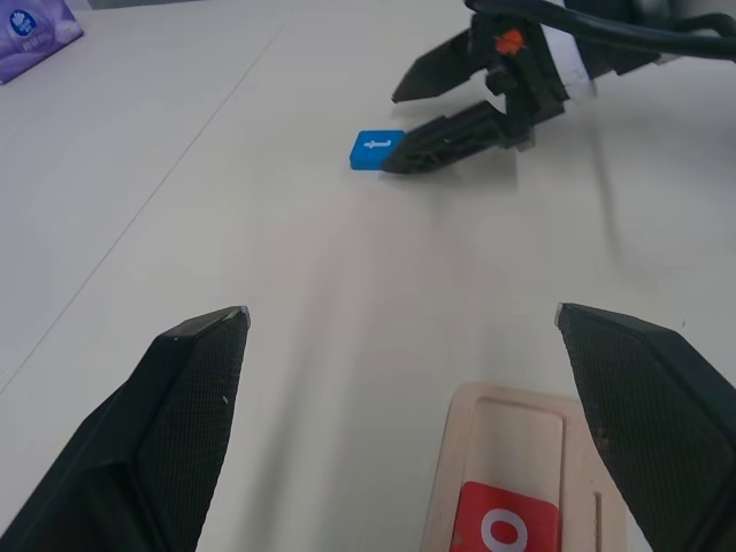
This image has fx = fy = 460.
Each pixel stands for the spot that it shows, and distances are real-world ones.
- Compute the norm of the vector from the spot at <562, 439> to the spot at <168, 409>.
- Around 15 cm
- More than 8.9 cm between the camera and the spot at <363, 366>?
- Yes
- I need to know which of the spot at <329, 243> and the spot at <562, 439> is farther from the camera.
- The spot at <329, 243>
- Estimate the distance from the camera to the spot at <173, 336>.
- Around 8 cm
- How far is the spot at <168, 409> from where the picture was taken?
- Around 6 cm
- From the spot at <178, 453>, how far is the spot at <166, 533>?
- Around 1 cm
